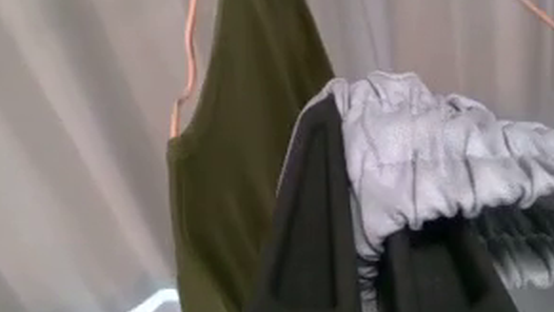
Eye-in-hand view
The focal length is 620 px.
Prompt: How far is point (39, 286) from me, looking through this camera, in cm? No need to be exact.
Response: 137 centimeters

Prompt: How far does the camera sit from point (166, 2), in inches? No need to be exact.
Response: 44 inches

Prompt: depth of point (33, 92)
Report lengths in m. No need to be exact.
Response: 1.13 meters

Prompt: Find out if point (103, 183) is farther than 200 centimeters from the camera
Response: no

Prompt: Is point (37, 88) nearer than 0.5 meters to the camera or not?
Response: no

